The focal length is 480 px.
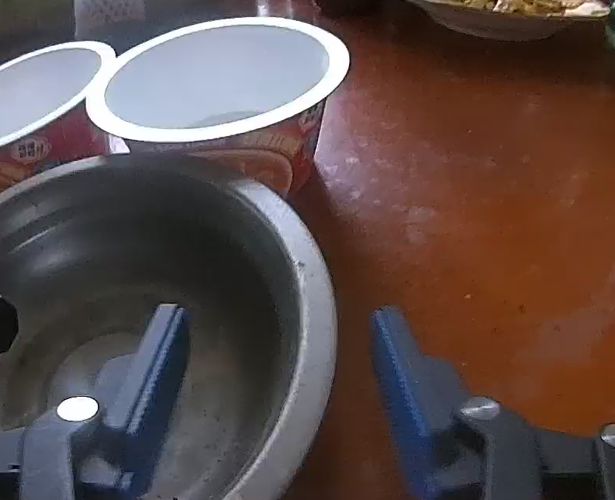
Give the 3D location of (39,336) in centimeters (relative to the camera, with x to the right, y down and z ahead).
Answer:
(-9.9, 3.5, 15.7)

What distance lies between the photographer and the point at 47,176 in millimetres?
156

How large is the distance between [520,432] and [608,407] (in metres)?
0.08

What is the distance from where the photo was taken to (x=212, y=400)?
0.14 m

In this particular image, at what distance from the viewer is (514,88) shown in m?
0.25

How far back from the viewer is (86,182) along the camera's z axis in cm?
15.6

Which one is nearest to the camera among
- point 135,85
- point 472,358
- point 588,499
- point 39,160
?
point 588,499

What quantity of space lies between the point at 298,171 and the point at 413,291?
0.07m

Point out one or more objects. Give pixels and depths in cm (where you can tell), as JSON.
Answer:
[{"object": "brown worktop", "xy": [565, 244], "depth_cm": 17.3}, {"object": "metal bowl", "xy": [139, 321]}]

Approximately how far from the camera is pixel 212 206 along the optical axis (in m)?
0.15

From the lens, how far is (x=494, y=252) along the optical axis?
0.574ft

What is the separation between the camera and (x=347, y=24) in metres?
0.33

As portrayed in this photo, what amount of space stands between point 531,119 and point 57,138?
23.5 cm

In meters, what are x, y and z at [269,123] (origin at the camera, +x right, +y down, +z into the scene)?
(-0.012, -0.040, 0.149)

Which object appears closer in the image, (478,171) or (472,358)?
(472,358)

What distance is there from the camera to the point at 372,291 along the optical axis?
6.65 inches

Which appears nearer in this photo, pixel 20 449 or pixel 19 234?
pixel 20 449

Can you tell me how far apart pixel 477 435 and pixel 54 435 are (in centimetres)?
7.2
